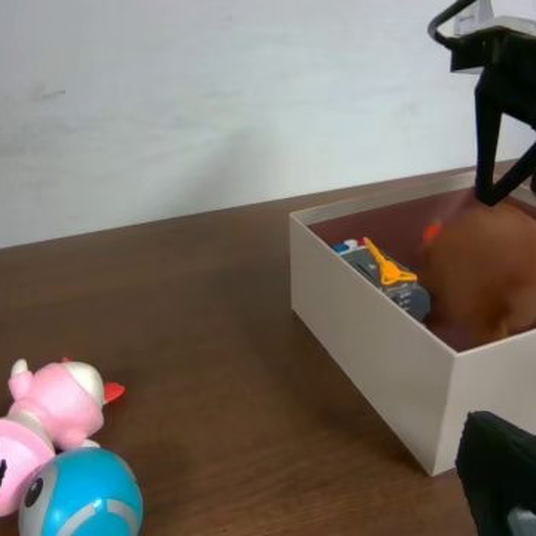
- Should the pink toy be slid right or left to be centred horizontally, assuming the camera doesn't move?
- right
- Which lateral direction in the image, right or left, should the blue ball be shifted to align with the gripper?
- right
- Relative to where the pink toy is in the frame, is the blue ball up or down?
- down
